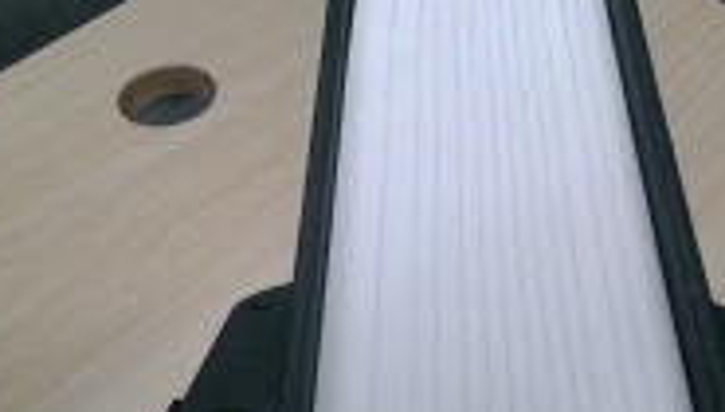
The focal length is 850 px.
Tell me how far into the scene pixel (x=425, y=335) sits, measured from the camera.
I'd say 85 millimeters.
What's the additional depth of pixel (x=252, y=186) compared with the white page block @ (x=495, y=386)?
Around 312 millimeters deeper.
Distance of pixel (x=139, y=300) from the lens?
349 millimeters.
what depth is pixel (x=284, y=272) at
Close to 354 millimeters.
